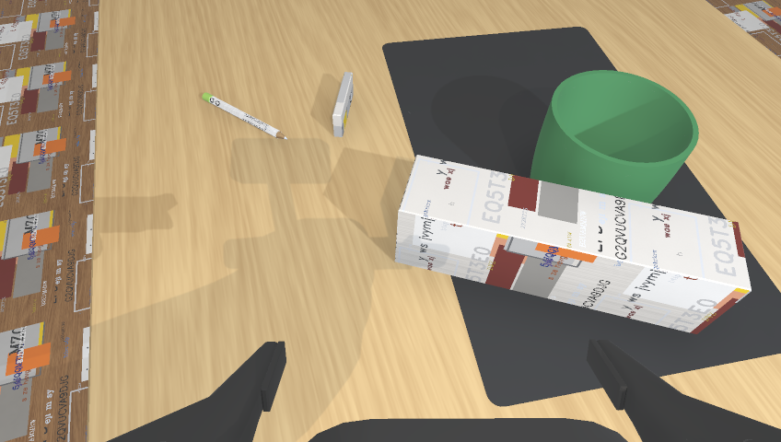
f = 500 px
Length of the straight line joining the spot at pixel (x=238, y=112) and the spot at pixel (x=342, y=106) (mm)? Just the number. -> 102
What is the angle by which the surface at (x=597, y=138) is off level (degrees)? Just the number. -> 84
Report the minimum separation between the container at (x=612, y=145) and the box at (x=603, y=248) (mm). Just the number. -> 5
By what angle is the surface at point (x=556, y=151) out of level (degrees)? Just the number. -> 89
